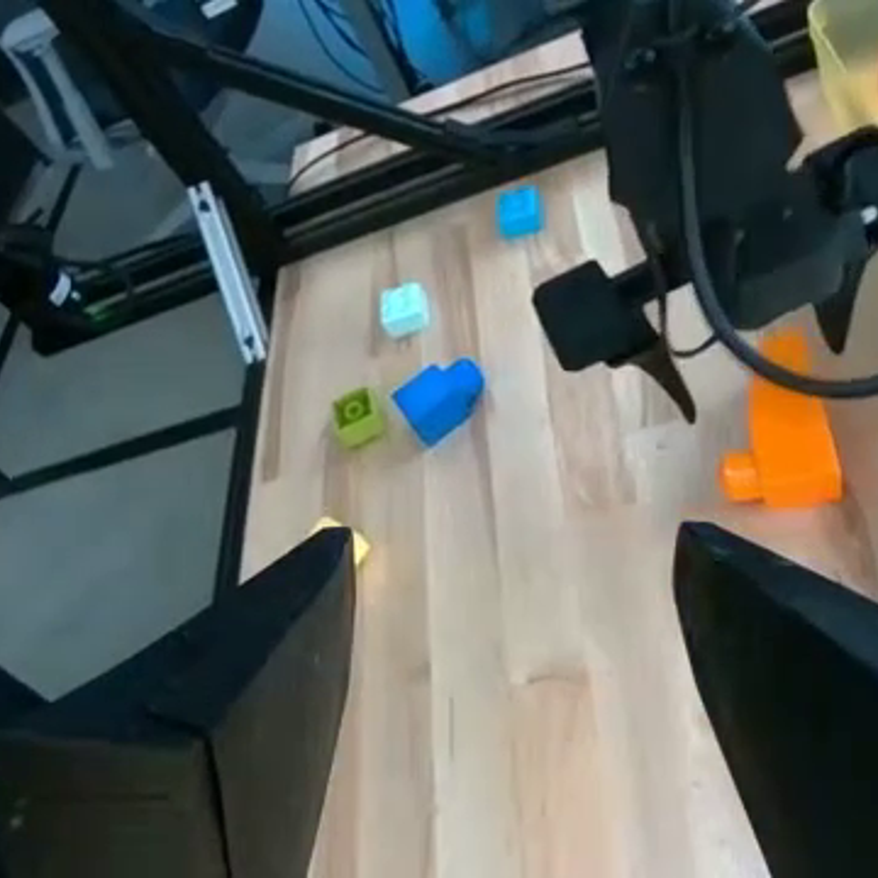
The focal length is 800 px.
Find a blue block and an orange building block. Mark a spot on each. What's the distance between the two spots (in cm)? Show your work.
Blue block: at (437, 398), depth ≈ 52.3 cm
Orange building block: at (784, 474), depth ≈ 40.0 cm
Offset in the image plane ≈ 18.3 cm
Depth offset = 52.3 - 40.0 = 12.3 cm
Total distance = √(offset in the image plane² + depth offset²) = √(18.3² + 12.3²) = 22.0 cm
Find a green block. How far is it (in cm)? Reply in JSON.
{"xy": [354, 410], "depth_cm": 56.2}
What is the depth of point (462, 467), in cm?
52.2
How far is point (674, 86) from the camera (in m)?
0.25
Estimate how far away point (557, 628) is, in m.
0.43
